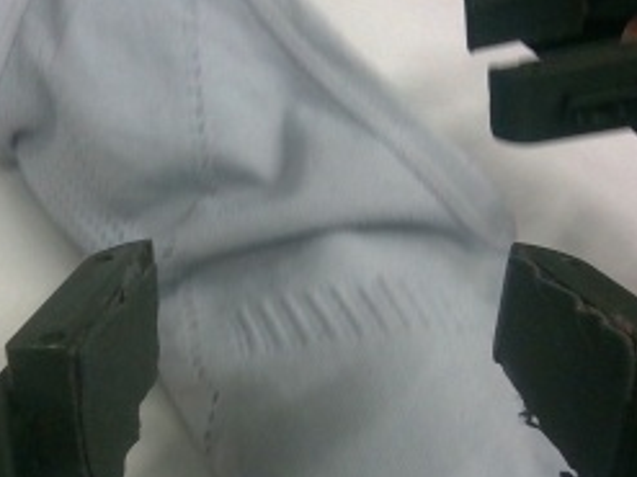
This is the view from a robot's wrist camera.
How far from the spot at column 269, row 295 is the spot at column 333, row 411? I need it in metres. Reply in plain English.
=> About 0.040 metres.
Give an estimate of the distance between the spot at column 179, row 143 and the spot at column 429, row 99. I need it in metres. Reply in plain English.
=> The distance is about 0.204 metres.
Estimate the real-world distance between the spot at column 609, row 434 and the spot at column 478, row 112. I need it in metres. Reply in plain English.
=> Roughly 0.289 metres.
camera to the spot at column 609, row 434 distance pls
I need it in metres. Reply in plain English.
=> Depth: 0.071 metres.
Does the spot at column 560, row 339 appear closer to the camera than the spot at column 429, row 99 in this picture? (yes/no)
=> Yes
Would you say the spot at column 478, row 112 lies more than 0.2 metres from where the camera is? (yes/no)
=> Yes
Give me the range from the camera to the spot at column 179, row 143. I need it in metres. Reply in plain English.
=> That's 0.156 metres.
